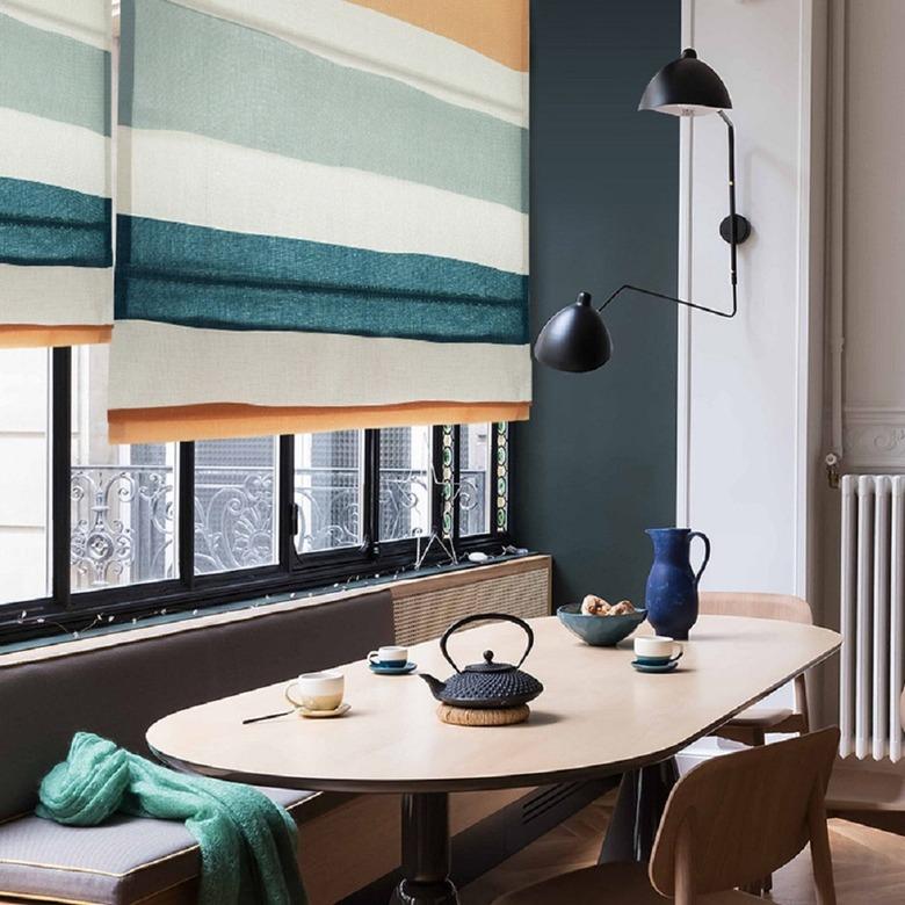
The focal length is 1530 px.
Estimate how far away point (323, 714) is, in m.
2.930
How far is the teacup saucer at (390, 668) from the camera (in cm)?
340.5
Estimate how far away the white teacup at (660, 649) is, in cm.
349.8
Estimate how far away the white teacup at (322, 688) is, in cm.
293.4
